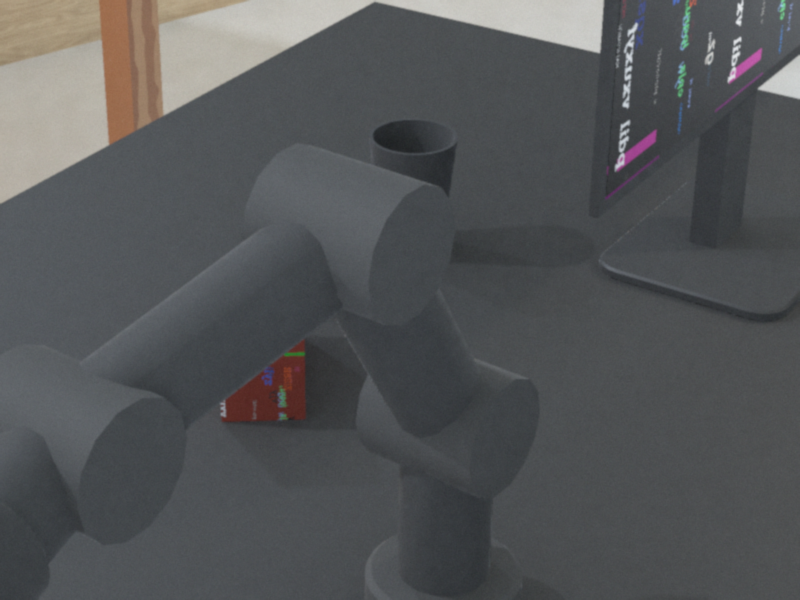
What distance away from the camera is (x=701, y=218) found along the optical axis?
62.99 inches

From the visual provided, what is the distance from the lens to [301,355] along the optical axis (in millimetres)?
1351

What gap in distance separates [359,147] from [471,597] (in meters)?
0.74

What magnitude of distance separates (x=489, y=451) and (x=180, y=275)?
55.6 cm

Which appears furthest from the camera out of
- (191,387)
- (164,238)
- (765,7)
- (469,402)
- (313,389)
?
(164,238)

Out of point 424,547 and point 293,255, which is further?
point 424,547

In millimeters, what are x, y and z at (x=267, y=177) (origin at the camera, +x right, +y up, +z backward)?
(-68, 63, -952)

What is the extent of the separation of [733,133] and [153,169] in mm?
547

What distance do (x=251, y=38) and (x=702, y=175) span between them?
2.93 meters

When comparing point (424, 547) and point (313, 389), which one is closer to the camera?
point (424, 547)

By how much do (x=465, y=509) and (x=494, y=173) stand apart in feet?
2.26

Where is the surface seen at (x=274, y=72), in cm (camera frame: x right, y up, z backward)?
(-13.3, 24.0, -196.7)

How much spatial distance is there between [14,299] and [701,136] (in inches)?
23.15

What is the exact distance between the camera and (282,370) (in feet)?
4.45

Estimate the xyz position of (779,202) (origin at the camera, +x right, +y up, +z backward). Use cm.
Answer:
(34.4, 8.8, -168.7)

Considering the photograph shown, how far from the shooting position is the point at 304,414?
1.38 m

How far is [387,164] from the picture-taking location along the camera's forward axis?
155.2 cm

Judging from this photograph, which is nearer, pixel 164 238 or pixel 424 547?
pixel 424 547

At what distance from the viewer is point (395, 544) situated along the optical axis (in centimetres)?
118.9

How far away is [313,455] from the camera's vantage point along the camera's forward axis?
4.390 ft

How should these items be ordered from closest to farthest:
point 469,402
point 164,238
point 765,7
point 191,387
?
point 191,387
point 469,402
point 765,7
point 164,238

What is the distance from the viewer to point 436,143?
63.10 inches

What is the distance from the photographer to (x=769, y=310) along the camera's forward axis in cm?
151.3
